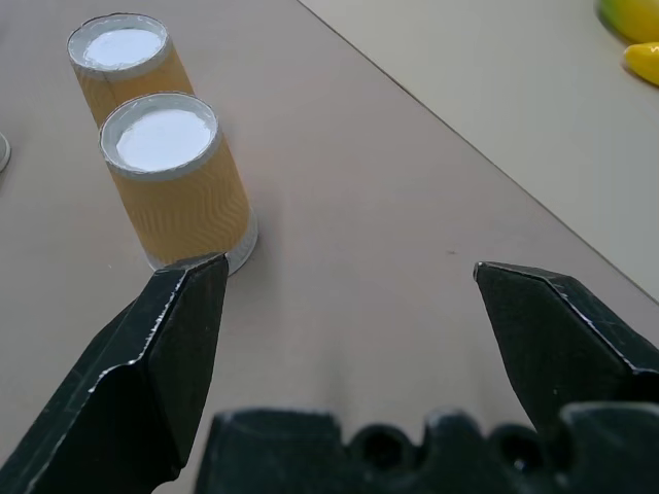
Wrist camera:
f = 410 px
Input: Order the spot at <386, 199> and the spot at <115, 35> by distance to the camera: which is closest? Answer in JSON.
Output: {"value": "spot at <115, 35>"}
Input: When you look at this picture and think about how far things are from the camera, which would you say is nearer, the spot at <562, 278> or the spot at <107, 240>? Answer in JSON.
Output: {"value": "spot at <562, 278>"}
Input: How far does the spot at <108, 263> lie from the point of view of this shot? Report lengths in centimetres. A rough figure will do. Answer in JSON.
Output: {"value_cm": 24}
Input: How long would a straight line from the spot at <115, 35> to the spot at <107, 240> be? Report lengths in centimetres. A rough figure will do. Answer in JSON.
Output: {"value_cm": 12}
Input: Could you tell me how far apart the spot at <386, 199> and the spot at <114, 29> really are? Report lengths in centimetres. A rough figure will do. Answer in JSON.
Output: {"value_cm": 19}
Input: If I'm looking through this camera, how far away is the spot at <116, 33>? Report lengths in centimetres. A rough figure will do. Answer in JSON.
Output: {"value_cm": 22}
